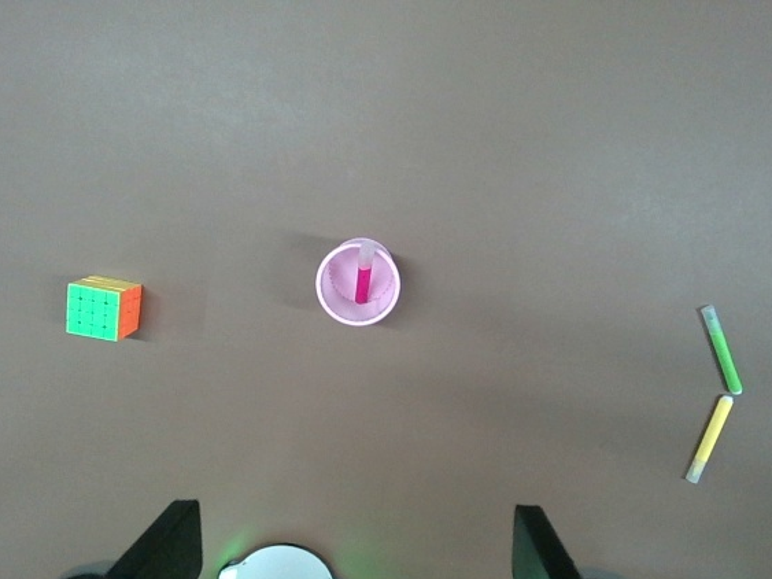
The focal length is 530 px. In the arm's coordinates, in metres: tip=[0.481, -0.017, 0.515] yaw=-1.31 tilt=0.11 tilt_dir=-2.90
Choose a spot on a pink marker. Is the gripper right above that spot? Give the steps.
Pink marker: pixel (366, 247)
Where the gripper would land: (381, 316)
Gap right in the picture ~ -0.014 m
Gap up in the picture ~ 0.075 m
Picture right, in the arm's axes = (cos(yaw), sin(yaw)) = (cos(-1.31), sin(-1.31)) = (0.258, -0.966)
Picture up, in the arm's axes = (-sin(yaw), cos(yaw)) = (0.966, 0.258)
Move = gap right * picture right + gap up * picture up = -0.014 * (0.258, -0.966) + 0.075 * (0.966, 0.258) = (0.069, 0.033) m
Target = tip + move = (0.481, -0.017) + (0.069, 0.033) = (0.550, 0.016) m
Distance to move = sqrt(0.069**2 + 0.033**2) = 0.076 m
Lined up (within 0.02 m)? 0.076 >= 0.02, so no
